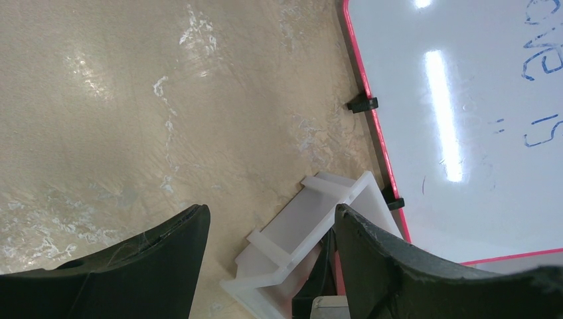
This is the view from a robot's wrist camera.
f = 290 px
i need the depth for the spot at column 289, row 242 Around 10.6 inches
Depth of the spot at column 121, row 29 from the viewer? Around 8.8 inches
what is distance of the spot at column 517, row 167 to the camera Around 13.9 inches
